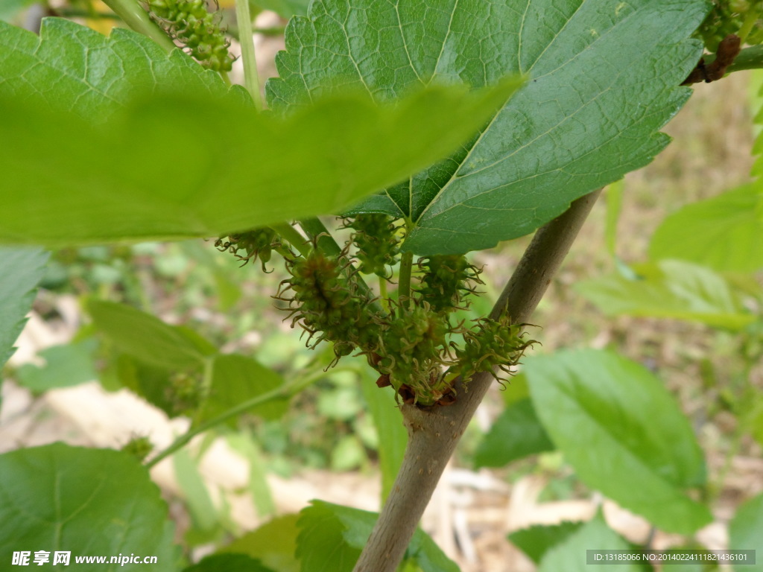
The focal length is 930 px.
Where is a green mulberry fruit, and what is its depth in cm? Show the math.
Position in the image: (329, 304)
Edges: (293, 259), (368, 351)
Size in the image = √((368 - 293)² + (351 - 259)²) = 119 px
True size ≈ 1.6 cm
Depth = focal length · true size / size in the image = 930 · 1.6 / 119 = 12.5 cm
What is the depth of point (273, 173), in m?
0.092
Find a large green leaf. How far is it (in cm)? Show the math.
Position in the image: (621, 434)
Edges: (546, 356), (705, 524)
Size in the image = √((705 - 546)² + (524 - 356)²) = 231 px
True size ≈ 6.8 cm
Depth = focal length · true size / size in the image = 930 · 6.8 / 231 = 27.4 cm
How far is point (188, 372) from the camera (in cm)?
26.2
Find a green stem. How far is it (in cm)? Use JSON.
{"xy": [405, 278], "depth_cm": 13.9}
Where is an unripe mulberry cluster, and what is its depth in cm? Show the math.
Position in the image: (390, 322)
Edges: (229, 234), (509, 370)
Size in the image = √((509 - 229)² + (370 - 234)²) = 311 px
True size ≈ 4.5 cm
Depth = focal length · true size / size in the image = 930 · 4.5 / 311 = 13.5 cm
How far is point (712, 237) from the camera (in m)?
0.310
